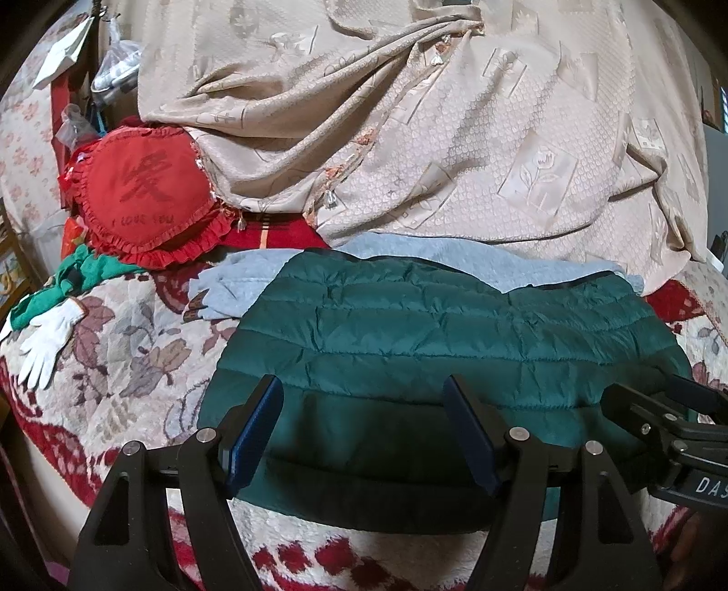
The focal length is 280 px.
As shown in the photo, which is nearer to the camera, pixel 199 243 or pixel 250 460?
pixel 250 460

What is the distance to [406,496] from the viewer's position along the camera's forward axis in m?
0.117

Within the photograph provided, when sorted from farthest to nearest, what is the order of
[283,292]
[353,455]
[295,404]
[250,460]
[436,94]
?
[436,94]
[283,292]
[295,404]
[353,455]
[250,460]

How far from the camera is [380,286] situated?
0.795ft

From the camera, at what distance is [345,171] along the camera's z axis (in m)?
0.446

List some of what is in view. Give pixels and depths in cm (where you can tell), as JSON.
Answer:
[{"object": "beige patterned bedspread", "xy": [455, 137], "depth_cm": 38.6}, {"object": "pale grey sweatshirt", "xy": [255, 287]}, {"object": "green quilted jacket", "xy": [432, 346], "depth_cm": 18.1}, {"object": "red heart cushion", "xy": [146, 191], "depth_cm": 37.8}, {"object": "white glove", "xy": [46, 346]}, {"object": "floral blanket", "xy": [137, 346], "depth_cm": 33.8}]

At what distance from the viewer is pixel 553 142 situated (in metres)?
0.381

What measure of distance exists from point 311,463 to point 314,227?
0.403 metres

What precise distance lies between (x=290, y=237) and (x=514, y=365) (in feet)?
1.433

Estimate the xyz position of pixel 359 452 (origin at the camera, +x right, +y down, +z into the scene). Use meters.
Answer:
(-0.002, 0.077, 0.132)

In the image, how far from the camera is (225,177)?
0.442m

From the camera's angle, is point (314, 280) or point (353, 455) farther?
point (314, 280)

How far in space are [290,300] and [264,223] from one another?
0.326 metres

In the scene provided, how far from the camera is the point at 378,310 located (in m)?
0.216

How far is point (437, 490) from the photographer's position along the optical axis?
0.378 ft

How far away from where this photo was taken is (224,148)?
43.2 cm

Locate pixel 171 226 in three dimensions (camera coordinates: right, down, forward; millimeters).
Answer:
(-361, -148, 420)

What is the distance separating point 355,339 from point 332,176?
13.59 inches
